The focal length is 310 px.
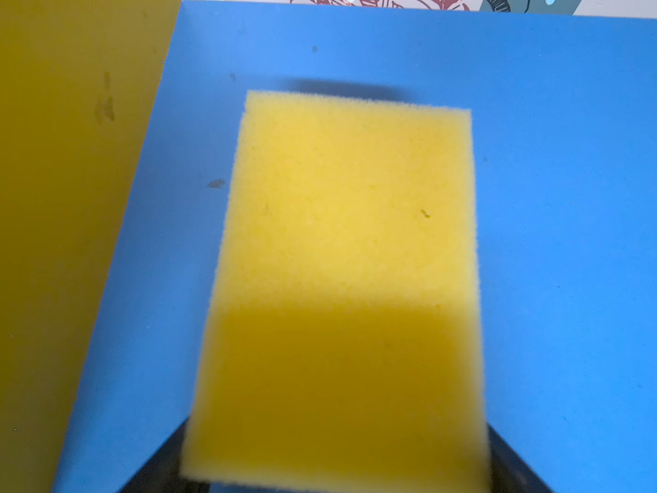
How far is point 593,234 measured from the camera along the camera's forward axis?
114 millimetres

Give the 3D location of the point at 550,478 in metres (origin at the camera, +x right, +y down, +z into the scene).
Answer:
(0.067, 0.065, 0.095)

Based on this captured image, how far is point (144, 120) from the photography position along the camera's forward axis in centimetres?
12.7

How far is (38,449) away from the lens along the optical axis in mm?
91

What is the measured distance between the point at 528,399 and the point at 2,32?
0.563 ft

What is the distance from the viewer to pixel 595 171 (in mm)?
120

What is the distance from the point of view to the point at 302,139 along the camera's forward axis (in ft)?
0.30

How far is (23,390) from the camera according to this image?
85mm

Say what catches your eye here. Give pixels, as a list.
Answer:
- yellow sponge (349, 256)

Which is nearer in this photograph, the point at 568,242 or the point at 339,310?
the point at 339,310

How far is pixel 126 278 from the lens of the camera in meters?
0.11

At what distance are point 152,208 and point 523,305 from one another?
0.14 metres

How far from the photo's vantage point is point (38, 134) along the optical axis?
0.08 m

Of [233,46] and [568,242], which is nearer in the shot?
[568,242]

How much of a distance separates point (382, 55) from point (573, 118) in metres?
0.08

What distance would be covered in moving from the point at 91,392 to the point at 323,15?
0.17 meters

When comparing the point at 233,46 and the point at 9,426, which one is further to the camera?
the point at 233,46

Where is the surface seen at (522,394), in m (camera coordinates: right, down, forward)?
(0.062, 0.045, 0.101)
